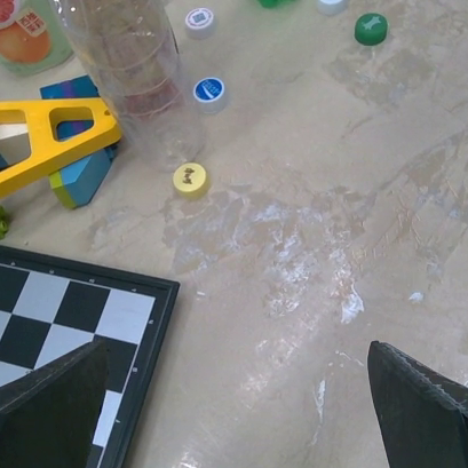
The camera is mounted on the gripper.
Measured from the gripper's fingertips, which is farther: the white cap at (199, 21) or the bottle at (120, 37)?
white cap

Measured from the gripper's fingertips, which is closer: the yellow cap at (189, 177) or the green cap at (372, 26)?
yellow cap

